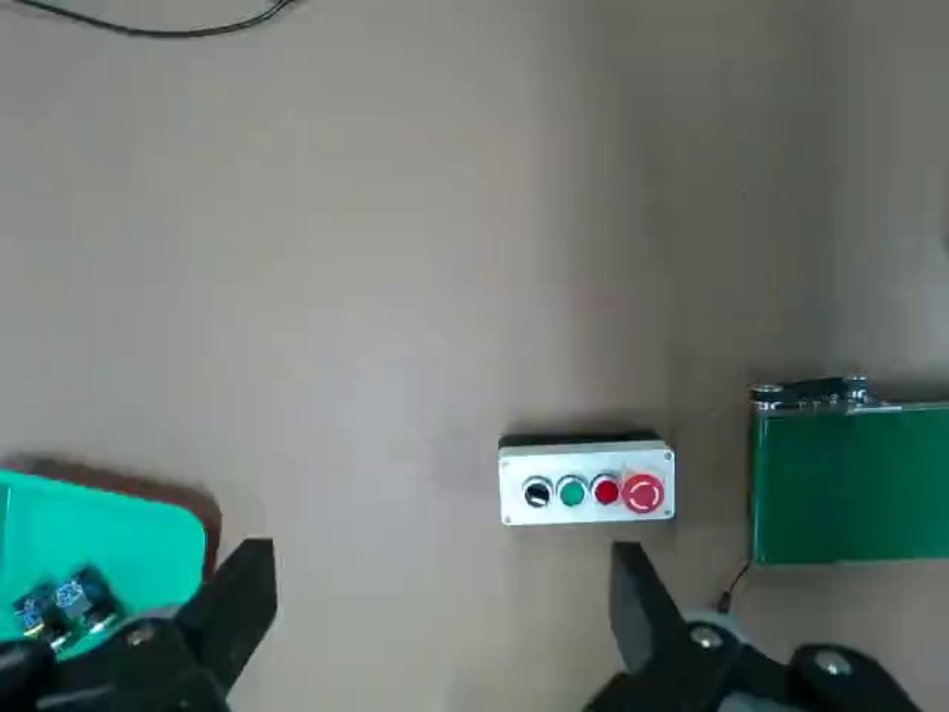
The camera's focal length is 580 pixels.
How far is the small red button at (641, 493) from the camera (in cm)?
55.2
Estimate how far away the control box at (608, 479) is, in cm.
56.0
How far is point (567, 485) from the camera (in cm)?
55.5
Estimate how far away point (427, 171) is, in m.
0.583
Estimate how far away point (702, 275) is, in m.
0.589
